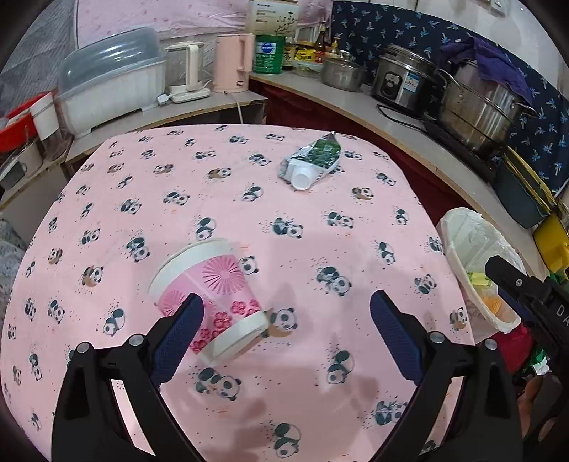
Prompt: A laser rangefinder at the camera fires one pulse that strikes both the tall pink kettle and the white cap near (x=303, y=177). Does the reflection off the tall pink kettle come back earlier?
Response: no

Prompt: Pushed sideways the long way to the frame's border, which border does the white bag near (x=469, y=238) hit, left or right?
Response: left

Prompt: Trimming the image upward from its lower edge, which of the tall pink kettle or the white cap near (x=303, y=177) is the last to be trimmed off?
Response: the tall pink kettle

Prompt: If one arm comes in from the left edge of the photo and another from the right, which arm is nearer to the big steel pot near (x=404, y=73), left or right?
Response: right

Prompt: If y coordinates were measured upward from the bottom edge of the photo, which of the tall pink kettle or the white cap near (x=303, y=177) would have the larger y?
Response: the tall pink kettle

